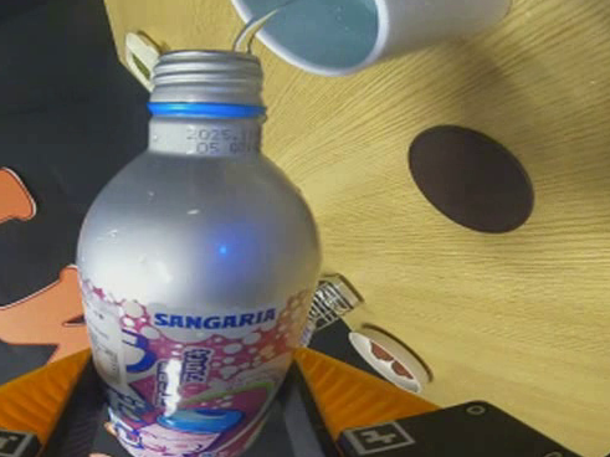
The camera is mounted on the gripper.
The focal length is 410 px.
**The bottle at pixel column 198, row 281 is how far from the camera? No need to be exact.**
8 centimetres, roughly.

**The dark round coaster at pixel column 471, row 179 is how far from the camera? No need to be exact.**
20 centimetres, roughly.

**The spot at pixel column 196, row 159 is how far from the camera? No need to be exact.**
8 centimetres, roughly.

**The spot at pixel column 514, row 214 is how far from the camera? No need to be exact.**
19 centimetres, roughly.

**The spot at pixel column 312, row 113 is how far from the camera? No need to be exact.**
27 centimetres, roughly.

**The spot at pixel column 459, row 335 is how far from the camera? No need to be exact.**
32 centimetres, roughly.

